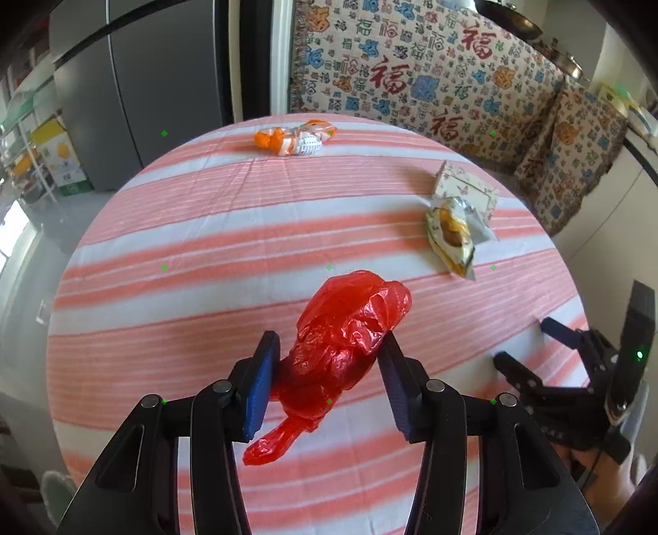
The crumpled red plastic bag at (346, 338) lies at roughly 9.5 cm from the camera.
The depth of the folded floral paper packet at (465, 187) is 23.6 cm.
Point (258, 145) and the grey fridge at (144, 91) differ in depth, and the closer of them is point (258, 145).
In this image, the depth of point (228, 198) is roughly 21.9 cm.
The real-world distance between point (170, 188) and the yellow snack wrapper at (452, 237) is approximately 27.9 cm.
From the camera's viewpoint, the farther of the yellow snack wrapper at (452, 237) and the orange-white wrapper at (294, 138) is the orange-white wrapper.
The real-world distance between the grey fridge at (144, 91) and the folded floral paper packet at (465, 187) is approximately 88.6 cm.
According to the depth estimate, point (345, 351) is 9.4 cm from the camera.
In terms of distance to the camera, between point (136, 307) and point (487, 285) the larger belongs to point (487, 285).
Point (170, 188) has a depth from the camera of 22.2 cm.
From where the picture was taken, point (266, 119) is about 32.0 cm away.
